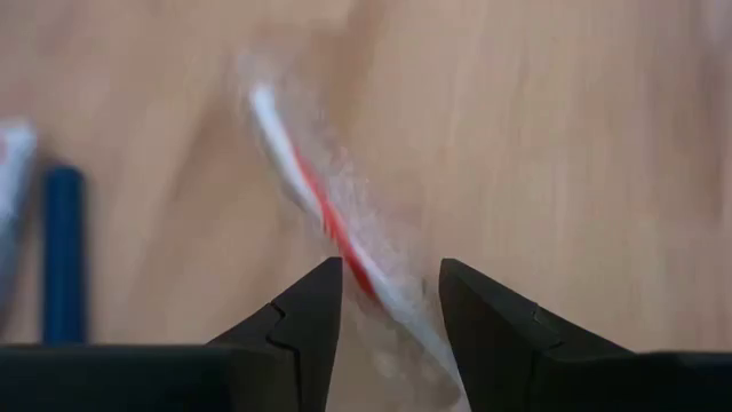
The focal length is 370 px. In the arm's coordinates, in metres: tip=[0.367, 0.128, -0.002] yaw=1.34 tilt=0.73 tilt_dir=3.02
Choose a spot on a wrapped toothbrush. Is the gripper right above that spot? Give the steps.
Wrapped toothbrush: pixel (342, 247)
Going straight down, the gripper lands at: (399, 277)
Gap right in the image ≈ -0.018 m
Gap up in the image ≈ 0.009 m
Image right, in the arm's axes = (cos(yaw), sin(yaw)) = (cos(1.34), sin(1.34)) = (0.229, 0.973)
Image up, in the arm's axes = (-sin(yaw), cos(yaw)) = (-0.973, 0.229)
Move = gap right * image right + gap up * image up = -0.018 * (0.229, 0.973) + 0.009 * (-0.973, 0.229) = (-0.013, -0.015) m
New position = tip + move = (0.367, 0.128) + (-0.013, -0.015) = (0.354, 0.113) m
Distance to move = sqrt((-0.013)^2 + (-0.015)^2) = 0.01985 m
Lined up (within 0.02 m)? 0.01985 < 0.02, so yes
